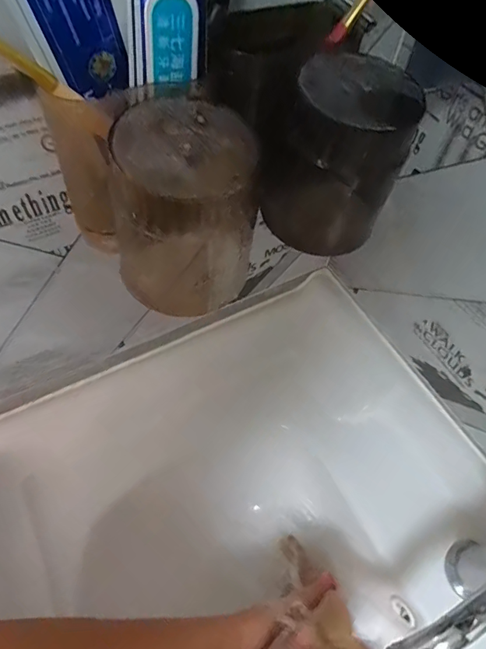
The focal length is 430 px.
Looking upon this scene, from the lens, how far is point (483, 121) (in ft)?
1.007

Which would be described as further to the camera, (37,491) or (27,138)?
(37,491)

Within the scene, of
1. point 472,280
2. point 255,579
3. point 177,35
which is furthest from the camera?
point 255,579

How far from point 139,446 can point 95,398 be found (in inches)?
2.82

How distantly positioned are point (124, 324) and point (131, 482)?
0.172 metres

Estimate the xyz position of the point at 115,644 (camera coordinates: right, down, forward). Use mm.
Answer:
(-96, 241, 326)

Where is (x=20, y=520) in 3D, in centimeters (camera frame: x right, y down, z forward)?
(-21.5, 18.9, 41.8)

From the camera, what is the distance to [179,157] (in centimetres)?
19.7

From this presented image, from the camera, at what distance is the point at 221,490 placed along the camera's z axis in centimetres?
51.5

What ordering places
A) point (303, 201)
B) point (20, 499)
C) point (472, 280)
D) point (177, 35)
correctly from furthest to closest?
point (20, 499) → point (472, 280) → point (303, 201) → point (177, 35)

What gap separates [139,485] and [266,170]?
0.359m

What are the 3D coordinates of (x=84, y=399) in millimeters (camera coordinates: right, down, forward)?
(-174, 82, 475)

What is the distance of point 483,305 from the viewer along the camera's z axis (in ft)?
1.214

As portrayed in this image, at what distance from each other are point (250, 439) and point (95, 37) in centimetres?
42.8

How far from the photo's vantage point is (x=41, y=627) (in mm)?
311

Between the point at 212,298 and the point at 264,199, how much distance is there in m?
0.083

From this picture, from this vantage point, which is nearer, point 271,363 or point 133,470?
point 133,470

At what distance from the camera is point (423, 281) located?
1.382ft

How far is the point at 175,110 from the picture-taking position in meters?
0.209

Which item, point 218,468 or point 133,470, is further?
point 218,468

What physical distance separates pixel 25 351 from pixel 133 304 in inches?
4.21

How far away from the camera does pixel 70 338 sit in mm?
418

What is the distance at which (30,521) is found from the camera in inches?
16.53
